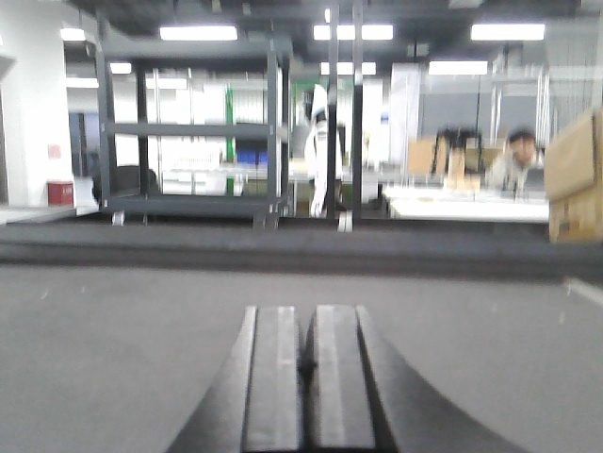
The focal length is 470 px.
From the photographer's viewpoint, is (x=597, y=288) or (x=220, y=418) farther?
(x=597, y=288)

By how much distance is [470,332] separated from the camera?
673 mm

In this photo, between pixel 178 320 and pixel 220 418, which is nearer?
pixel 220 418

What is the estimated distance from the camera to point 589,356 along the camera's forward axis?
1.927 ft

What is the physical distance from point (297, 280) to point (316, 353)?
859mm

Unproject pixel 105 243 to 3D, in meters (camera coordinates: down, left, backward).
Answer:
(0.074, 0.434, -1.034)

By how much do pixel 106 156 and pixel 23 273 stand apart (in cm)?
77.7

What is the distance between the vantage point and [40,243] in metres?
1.036

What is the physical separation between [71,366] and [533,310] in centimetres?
68.3

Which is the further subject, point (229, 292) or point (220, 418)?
point (229, 292)

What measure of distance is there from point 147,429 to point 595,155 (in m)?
0.923

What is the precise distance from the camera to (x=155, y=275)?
988 mm

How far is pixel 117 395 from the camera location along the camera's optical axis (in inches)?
19.71

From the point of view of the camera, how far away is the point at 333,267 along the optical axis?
0.987 m

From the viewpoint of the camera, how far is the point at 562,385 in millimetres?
518

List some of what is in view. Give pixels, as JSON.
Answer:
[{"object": "person", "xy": [516, 156]}]

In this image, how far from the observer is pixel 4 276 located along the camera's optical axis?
0.982 meters

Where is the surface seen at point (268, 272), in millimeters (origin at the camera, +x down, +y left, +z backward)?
(134, 69, -1003)
